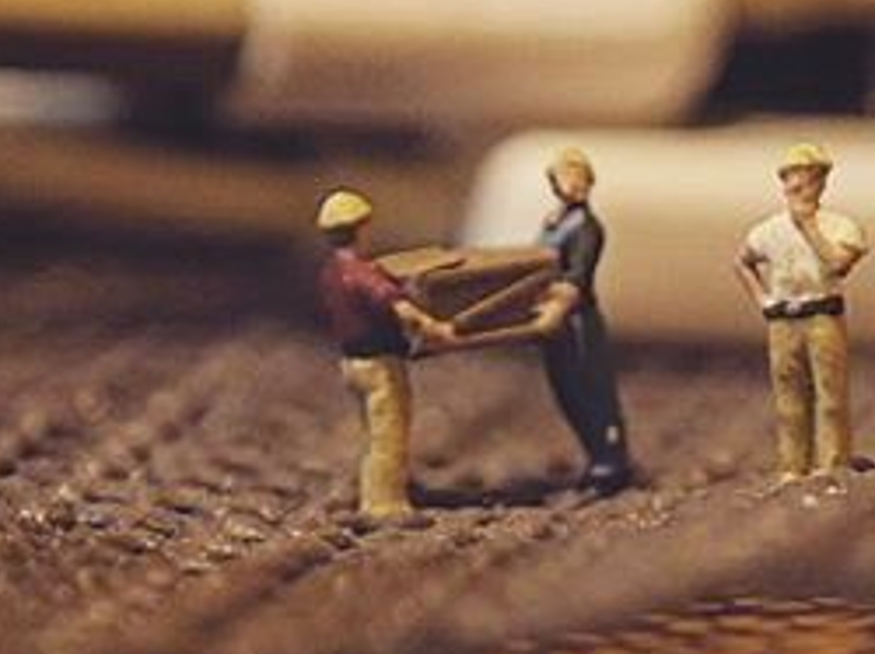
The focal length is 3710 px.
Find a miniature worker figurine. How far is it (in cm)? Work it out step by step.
Location: (582, 330)
Endpoints: (561, 148), (600, 494)
Apparent size = sqrt((600 - 561)^2 + (494 - 148)^2) = 348 px
Actual size: about 1.0 cm
Depth = focal length * actual size / apparent size = 3710 * 1.0 / 348 = 10.7 cm
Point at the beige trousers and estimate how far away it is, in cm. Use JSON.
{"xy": [810, 393], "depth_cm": 11.0}
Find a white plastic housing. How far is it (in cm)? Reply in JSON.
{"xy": [733, 187], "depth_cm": 12.0}
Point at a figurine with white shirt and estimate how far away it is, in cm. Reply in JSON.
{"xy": [806, 313], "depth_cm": 11.0}
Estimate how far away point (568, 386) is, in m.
0.11
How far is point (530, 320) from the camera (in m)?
0.11
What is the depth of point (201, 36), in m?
0.13
